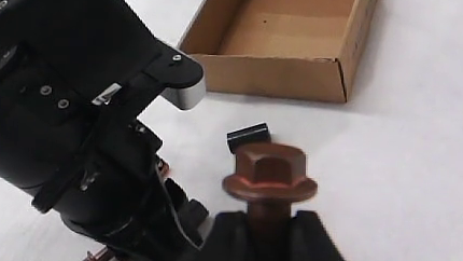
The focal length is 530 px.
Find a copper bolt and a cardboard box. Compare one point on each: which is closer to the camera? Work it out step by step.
Copper bolt: at (269, 181), depth ≈ 10.6 cm
Cardboard box: at (286, 23), depth ≈ 50.5 cm
Depths: 10.6 < 50.5
Closer to the camera: copper bolt
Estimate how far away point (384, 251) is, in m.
0.342
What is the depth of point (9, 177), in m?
0.258
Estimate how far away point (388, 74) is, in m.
0.438
